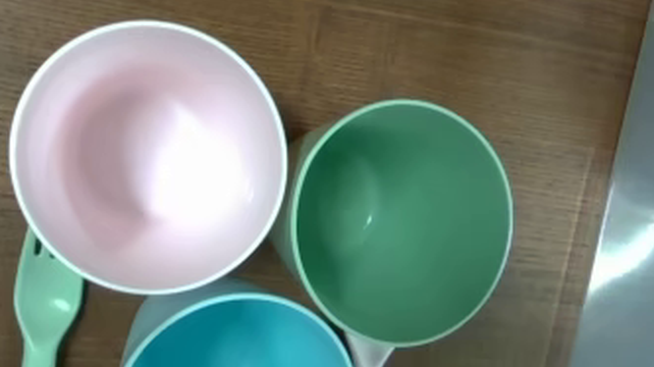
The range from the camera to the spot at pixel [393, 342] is 7.9 inches.
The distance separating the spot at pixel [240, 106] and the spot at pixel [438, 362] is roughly 6.8 inches.
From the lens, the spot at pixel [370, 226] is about 11.0 inches away.
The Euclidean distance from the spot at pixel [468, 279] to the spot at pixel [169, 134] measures 5.0 inches.
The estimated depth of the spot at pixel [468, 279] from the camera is 8.7 inches.
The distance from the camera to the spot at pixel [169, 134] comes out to 9.9 inches.
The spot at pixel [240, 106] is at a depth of 7.7 inches.
